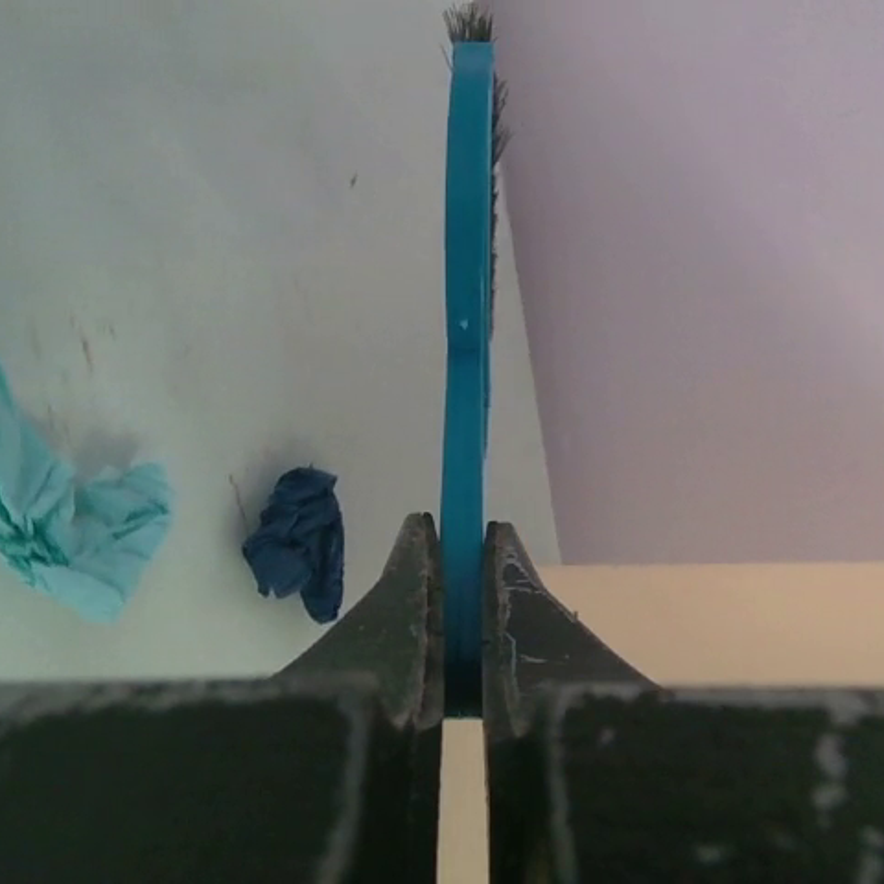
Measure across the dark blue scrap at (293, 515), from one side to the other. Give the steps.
Physical span ≈ 4.0 cm
Edges: (293, 470), (293, 593)
Span in the image = 593 - 470 = 123 px
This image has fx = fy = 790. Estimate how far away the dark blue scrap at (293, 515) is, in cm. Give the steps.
Distance from the camera = focal length * physical span / span in the image = 790 * 4.0 / 123 = 25.7 cm
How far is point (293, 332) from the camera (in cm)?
27.4
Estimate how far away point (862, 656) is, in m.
0.265
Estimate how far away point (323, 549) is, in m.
0.264
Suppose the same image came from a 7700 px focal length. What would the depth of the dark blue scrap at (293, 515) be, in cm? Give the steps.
Distance from the camera = focal length * physical span / span in the image = 7700 * 4.0 / 123 = 250.4 cm
